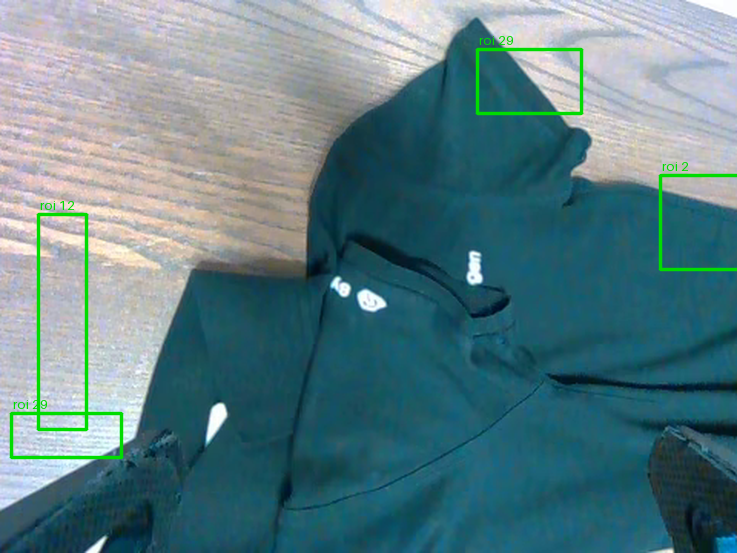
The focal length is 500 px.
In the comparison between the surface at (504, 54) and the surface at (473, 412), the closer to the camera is the surface at (473, 412).
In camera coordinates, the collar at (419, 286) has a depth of 34.4 centimetres.
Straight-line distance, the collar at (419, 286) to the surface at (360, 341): 5.6 centimetres.
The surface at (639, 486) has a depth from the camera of 35.7 centimetres.
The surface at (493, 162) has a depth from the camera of 39.2 centimetres.
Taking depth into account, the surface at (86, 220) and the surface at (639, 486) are 42.7 centimetres apart.
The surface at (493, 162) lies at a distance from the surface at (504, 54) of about 10.1 centimetres.
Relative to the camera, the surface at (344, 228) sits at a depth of 35.2 centimetres.
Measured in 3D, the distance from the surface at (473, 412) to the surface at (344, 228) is 15.6 centimetres.
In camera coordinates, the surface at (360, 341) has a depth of 33.4 centimetres.
